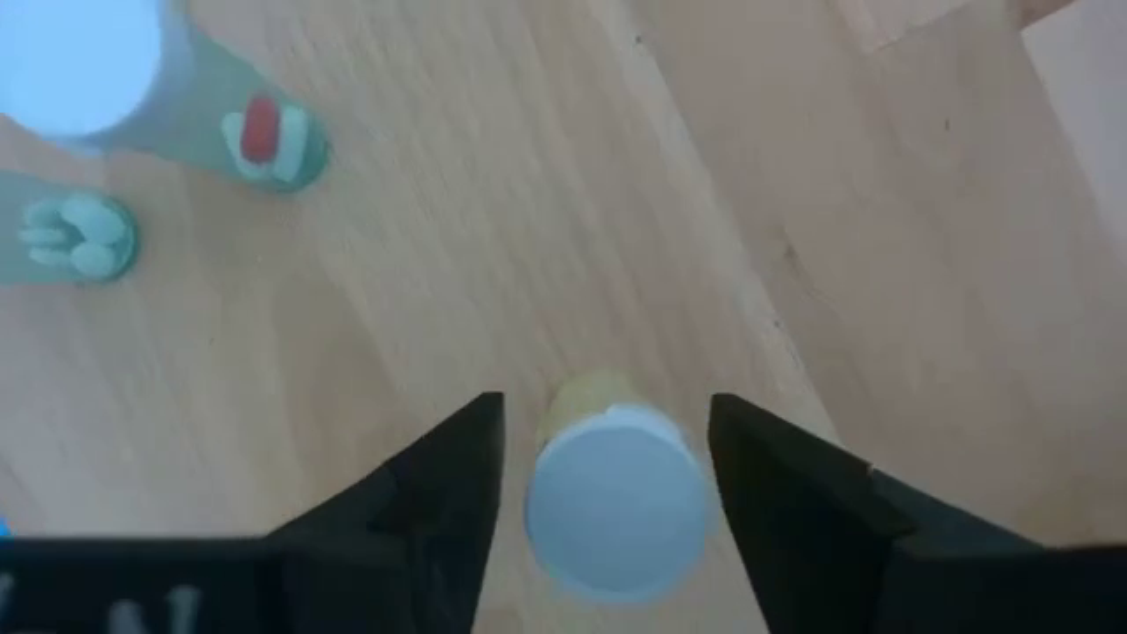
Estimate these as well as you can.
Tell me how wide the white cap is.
~26mm
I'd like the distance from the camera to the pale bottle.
~77mm
